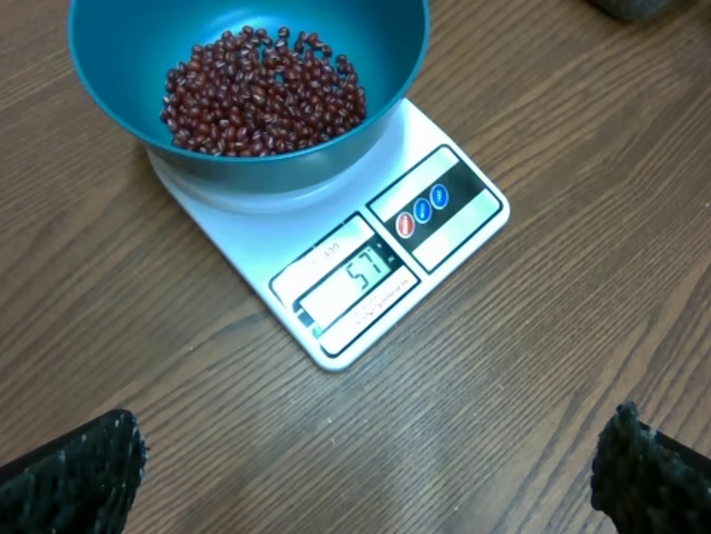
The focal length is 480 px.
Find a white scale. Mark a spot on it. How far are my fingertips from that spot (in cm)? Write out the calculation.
Where the fingertips would meet: pixel (373, 438), depth ≈ 9.5 cm
White scale: pixel (344, 246), depth ≈ 27.5 cm
Forward = object depth - fingertip depth = 27.5 - 9.5 = 18.0 cm
Right of the fingertips ≈ -1.8 cm
Down from the fingertips ≈ -4.6 cm
Straight-line distance = √(forward² + right² + down²) = √(18.0² + (-1.8)² + (-4.6)²) = 18.7 cm
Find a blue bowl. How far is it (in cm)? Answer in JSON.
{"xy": [134, 36], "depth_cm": 25.7}
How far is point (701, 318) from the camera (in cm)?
29.5
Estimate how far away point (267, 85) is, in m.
0.28
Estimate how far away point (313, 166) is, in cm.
22.1
